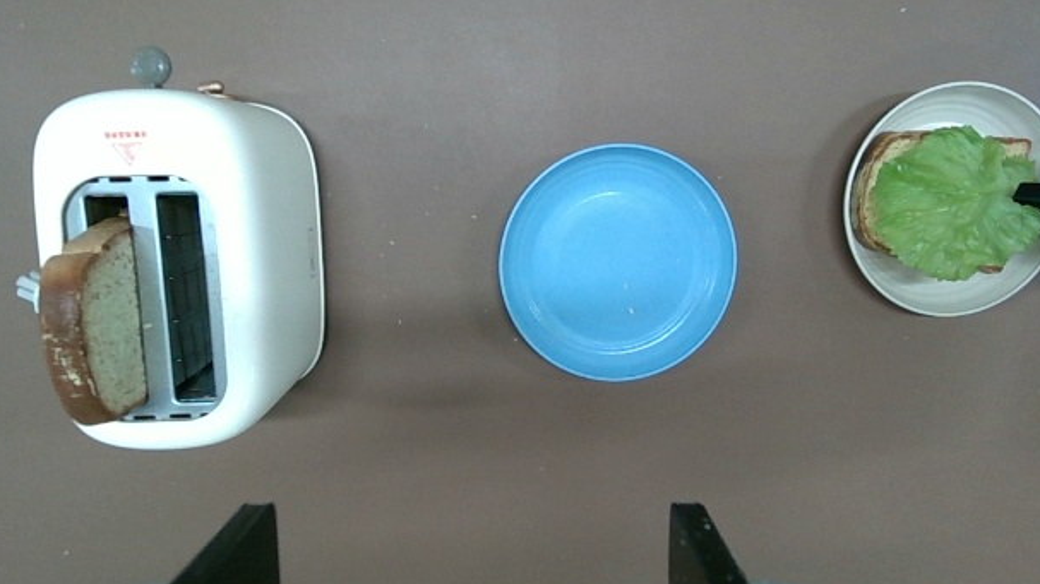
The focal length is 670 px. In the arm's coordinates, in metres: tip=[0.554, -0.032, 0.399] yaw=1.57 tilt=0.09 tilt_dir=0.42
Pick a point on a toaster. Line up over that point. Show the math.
Toaster: at (209, 172)
Going straight down, the gripper lands at: (488, 257)
Gap right in the image ≈ -0.161 m
Gap up in the image ≈ 0.081 m
Image right, in the arm's axes = (cos(yaw), sin(yaw)) = (cos(1.57), sin(1.57)) = (0.001, 1.000)
Image up, in the arm's axes = (-sin(yaw), cos(yaw)) = (-1.000, 0.001)
Move = gap right × image right + gap up × image up = -0.161 × (0.001, 1.000) + 0.081 × (-1.000, 0.001) = (-0.081, -0.161) m
Target = tip + move = (0.554, -0.032) + (-0.081, -0.161) = (0.473, -0.193) m
Length of the move = √((-0.081)² + (-0.161)²) = 0.180 m
Already lined up (within 0.02 m)? 0.180 ≥ 0.02, so no
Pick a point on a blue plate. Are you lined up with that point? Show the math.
Blue plate: at (617, 271)
Going straight down, the gripper lands at: (488, 257)
Gap right in the image ≈ 0.110 m
Gap up in the image ≈ -0.013 m
Image right, in the arm's axes = (cos(yaw), sin(yaw)) = (cos(1.57), sin(1.57)) = (0.001, 1.000)
Image up, in the arm's axes = (-sin(yaw), cos(yaw)) = (-1.000, 0.001)
Move = gap right × image right + gap up × image up = 0.110 × (0.001, 1.000) + (-0.013) × (-1.000, 0.001) = (0.013, 0.110) m
Target = tip + move = (0.554, -0.032) + (0.013, 0.110) = (0.567, 0.078) m
Length of the move = √(0.013² + 0.110²) = 0.111 m
Lined up (within 0.02 m)? 0.111 ≥ 0.02, so no
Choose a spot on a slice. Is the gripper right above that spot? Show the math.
Slice: at (91, 327)
Going straight down, the gripper lands at: (488, 257)
Gap right in the image ≈ -0.207 m
Gap up in the image ≈ 0.002 m
Image right, in the arm's axes = (cos(yaw), sin(yaw)) = (cos(1.57), sin(1.57)) = (0.001, 1.000)
Image up, in the arm's axes = (-sin(yaw), cos(yaw)) = (-1.000, 0.001)
Move = gap right × image right + gap up × image up = -0.207 × (0.001, 1.000) + 0.002 × (-1.000, 0.001) = (-0.002, -0.207) m
Target = tip + move = (0.554, -0.032) + (-0.002, -0.207) = (0.552, -0.239) m
Length of the move = √((-0.002)² + (-0.207)²) = 0.207 m
Lined up (within 0.02 m)? 0.207 ≥ 0.02, so no
